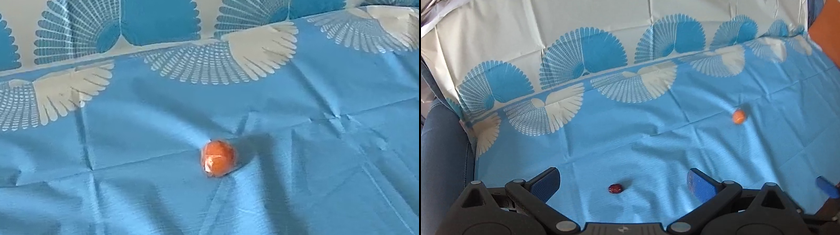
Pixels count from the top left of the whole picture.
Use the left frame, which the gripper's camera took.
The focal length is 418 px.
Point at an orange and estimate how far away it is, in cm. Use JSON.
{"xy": [218, 157], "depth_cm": 44.1}
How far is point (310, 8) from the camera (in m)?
0.704
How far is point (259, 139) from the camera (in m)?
0.490
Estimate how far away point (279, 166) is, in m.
0.454
